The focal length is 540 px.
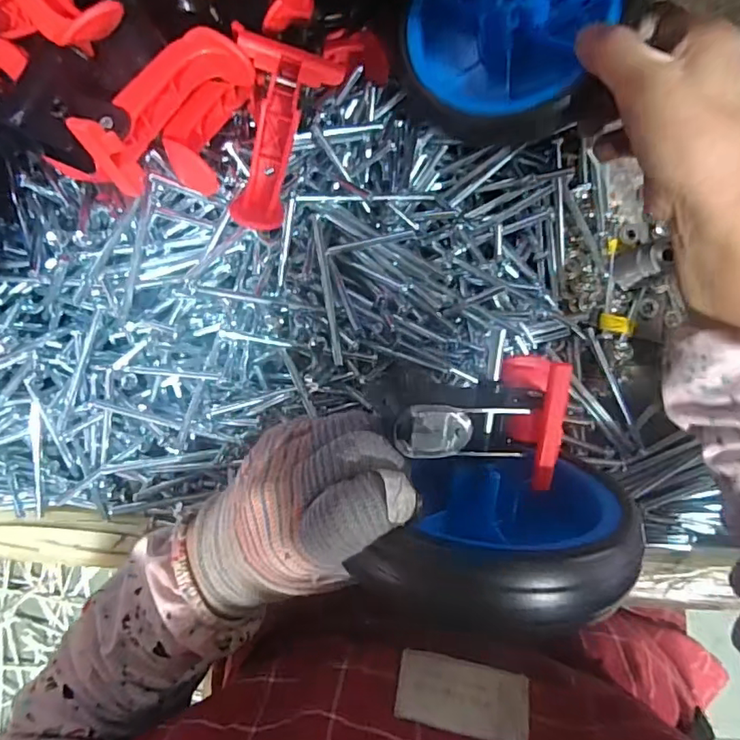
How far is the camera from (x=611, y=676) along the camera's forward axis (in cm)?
34.1

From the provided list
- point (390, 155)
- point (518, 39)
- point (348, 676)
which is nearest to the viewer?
point (348, 676)

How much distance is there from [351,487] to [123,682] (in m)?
0.198

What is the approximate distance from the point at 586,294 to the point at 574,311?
0.047 feet

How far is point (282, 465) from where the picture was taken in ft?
0.733

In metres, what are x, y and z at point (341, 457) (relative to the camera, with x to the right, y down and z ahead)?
(-0.011, 0.033, 0.202)

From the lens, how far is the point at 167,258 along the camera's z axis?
0.337m

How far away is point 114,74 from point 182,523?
0.807 feet

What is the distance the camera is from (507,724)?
0.264 metres

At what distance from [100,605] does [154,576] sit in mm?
57

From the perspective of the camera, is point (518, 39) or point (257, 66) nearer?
point (257, 66)

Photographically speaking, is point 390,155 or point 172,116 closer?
point 172,116

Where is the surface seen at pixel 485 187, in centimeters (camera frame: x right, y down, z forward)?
(7.9, -12.5, 37.9)

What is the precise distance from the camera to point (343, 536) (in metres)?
0.182

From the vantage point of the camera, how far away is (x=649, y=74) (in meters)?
0.269

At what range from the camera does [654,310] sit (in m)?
0.389

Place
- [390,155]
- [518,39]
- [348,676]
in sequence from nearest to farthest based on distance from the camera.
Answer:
[348,676] → [518,39] → [390,155]

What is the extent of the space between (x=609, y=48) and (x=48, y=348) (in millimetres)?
367

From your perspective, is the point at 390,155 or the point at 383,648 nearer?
the point at 383,648

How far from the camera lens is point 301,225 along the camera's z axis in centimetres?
34.8

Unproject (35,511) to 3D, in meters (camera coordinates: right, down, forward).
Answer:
(-0.233, 0.098, 0.360)

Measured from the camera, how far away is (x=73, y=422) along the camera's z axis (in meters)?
0.360

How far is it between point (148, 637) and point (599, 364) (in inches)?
13.24
